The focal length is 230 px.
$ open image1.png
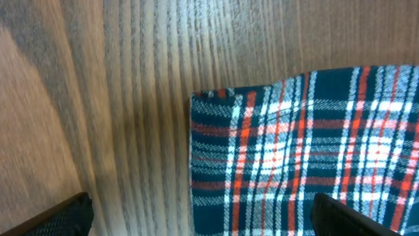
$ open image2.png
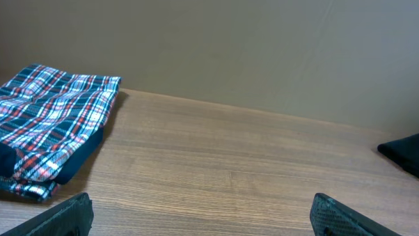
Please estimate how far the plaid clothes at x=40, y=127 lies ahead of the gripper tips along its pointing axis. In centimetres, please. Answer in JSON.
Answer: {"answer_cm": 24.8}
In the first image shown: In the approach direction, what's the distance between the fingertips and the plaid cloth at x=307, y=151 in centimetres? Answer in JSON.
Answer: {"answer_cm": 4.7}
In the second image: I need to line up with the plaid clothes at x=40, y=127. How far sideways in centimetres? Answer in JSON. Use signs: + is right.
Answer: {"right_cm": -26.1}
